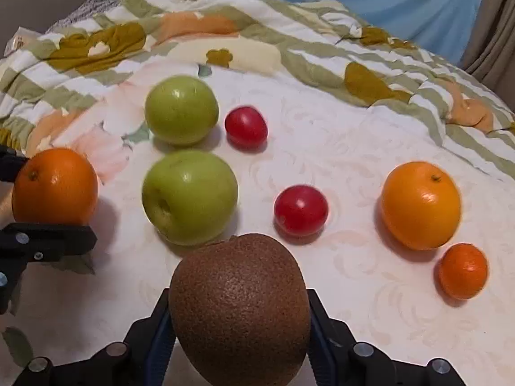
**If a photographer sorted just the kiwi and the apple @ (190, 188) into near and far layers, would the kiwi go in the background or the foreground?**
the foreground

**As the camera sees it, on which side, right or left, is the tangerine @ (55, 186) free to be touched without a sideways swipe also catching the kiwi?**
left

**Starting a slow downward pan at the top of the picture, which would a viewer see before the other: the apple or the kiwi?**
the apple

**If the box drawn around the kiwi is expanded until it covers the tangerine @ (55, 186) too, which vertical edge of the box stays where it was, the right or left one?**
right

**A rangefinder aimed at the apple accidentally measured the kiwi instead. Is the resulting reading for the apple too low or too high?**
too low

